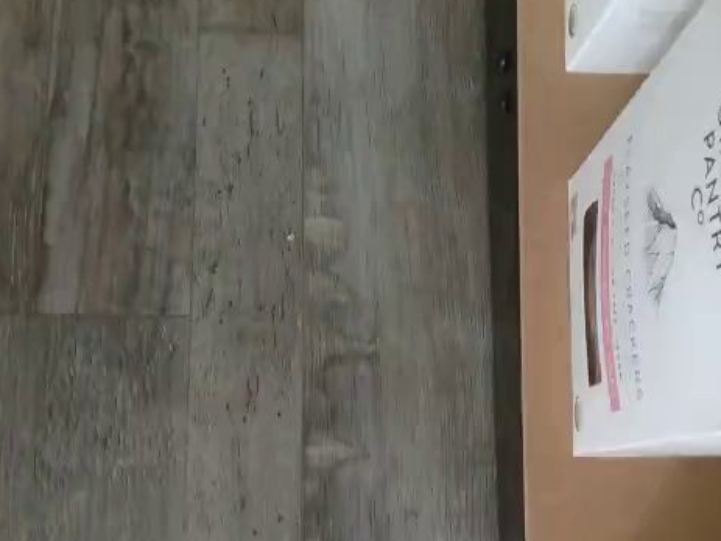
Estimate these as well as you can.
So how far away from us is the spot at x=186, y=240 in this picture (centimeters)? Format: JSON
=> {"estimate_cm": 46.0}
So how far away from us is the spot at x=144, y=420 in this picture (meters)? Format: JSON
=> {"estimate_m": 0.442}
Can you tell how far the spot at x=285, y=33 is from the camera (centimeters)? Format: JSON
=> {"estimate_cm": 48.1}
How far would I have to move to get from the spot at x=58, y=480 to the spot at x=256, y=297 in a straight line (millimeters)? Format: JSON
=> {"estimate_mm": 124}
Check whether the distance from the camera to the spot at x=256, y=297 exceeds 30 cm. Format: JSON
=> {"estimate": true}
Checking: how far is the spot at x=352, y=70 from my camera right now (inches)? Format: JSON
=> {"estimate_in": 18.8}
